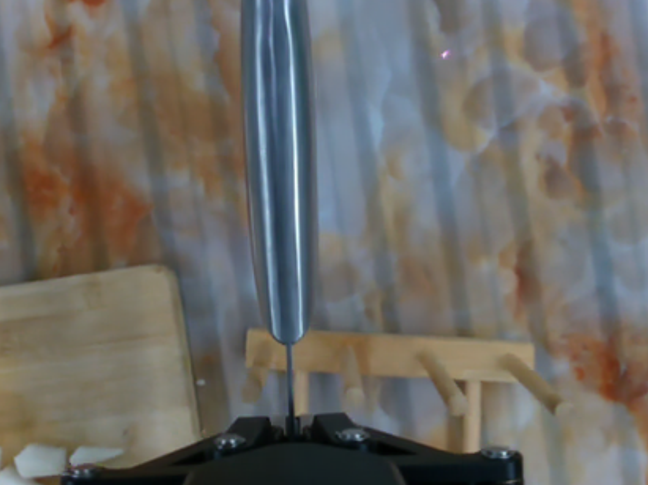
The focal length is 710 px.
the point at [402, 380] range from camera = 41 cm
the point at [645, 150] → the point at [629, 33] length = 7 cm
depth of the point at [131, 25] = 41 cm
